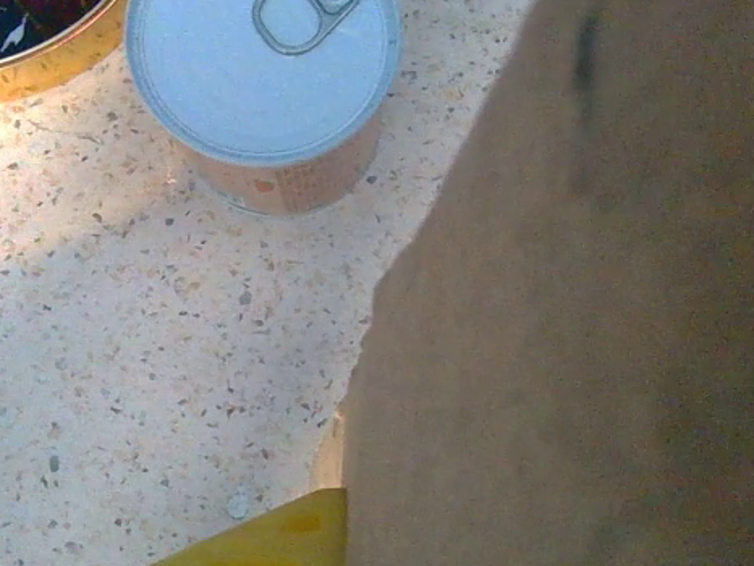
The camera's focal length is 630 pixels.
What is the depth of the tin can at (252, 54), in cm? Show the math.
Real size ≈ 7.3 cm
Edges: (127, 22), (387, 90)
Size in pixels = √((387 - 127)² + (90 - 22)²) = 269 px
Distance from the camera = focal length · real size / size in pixels = 630 · 7.3 / 269 = 17.1 cm
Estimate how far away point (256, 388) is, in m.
0.220
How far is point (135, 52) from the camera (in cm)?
17.0
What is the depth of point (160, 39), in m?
0.170
